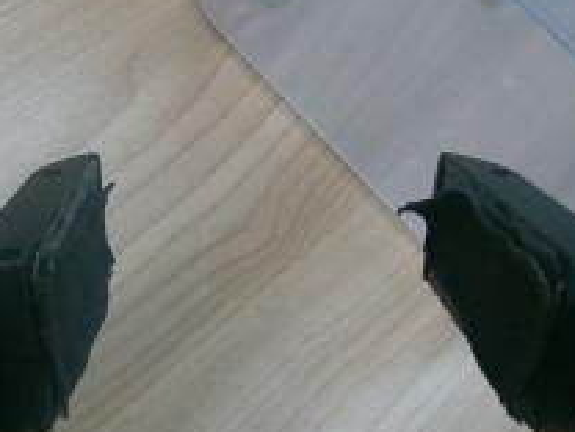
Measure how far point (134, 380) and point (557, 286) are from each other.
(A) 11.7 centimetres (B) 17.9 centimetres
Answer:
(A) 11.7 centimetres
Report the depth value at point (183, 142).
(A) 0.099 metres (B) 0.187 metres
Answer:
(B) 0.187 metres
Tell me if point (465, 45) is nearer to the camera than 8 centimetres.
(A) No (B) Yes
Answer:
(A) No
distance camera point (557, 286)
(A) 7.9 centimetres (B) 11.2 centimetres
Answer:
(A) 7.9 centimetres
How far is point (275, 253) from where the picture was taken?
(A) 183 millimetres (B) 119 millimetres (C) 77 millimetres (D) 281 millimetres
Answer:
(A) 183 millimetres
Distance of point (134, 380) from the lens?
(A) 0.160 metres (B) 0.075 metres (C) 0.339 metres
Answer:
(A) 0.160 metres
